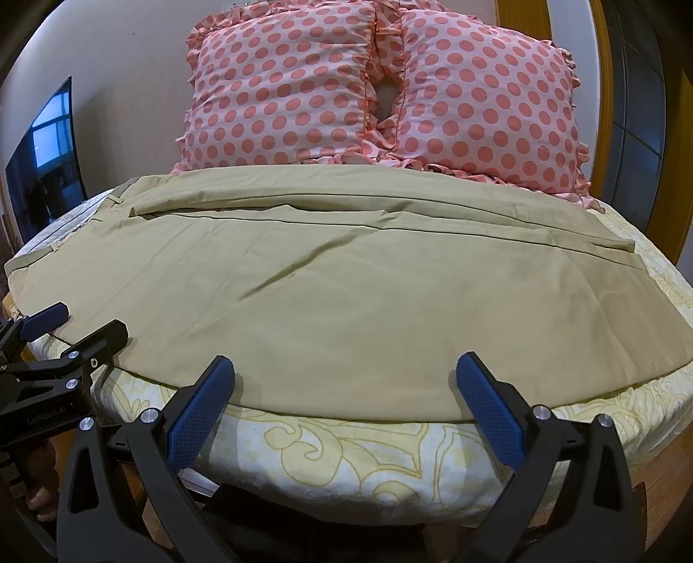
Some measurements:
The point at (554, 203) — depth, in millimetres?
I'd say 326 mm.
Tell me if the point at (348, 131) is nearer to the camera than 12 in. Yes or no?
no
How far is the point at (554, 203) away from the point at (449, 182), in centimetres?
My estimate is 20.9 cm.
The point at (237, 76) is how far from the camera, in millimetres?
I'd estimate 395 mm.
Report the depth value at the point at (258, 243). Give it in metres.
Maybe 0.205 m.
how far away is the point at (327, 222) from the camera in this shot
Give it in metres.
The point at (327, 222) sits about 0.235 m away.
